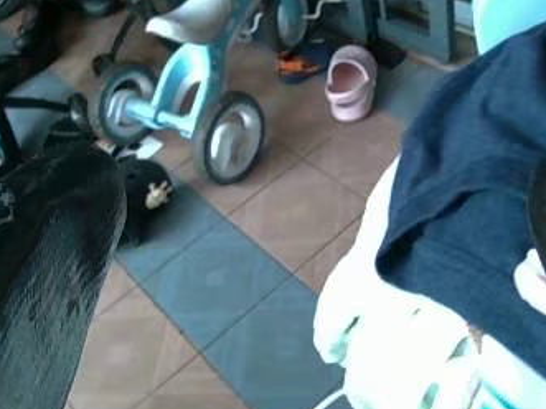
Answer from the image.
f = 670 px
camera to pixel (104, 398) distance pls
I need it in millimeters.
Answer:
Pixel (104, 398) sits about 1014 mm away.
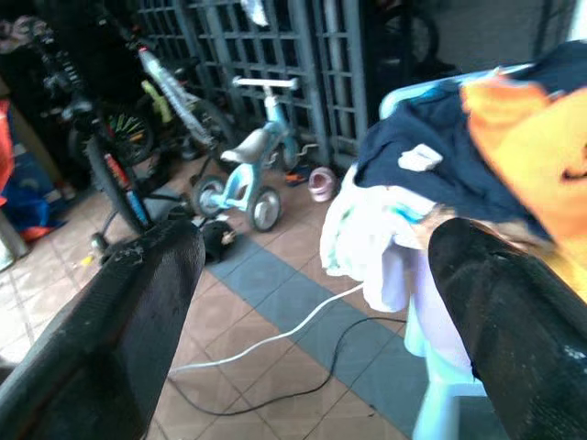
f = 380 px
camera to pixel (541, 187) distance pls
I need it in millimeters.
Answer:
Pixel (541, 187) sits about 309 mm away.
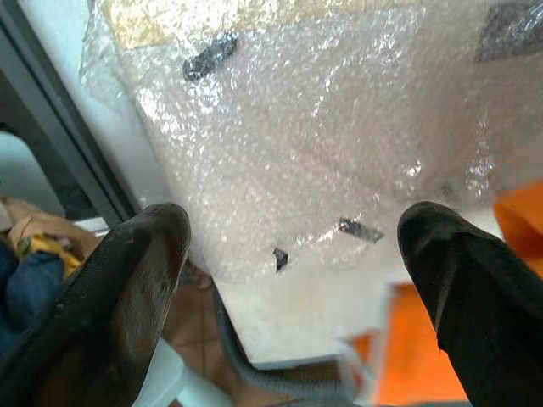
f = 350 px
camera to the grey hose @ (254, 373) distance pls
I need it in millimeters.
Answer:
The grey hose @ (254, 373) sits about 796 mm away.
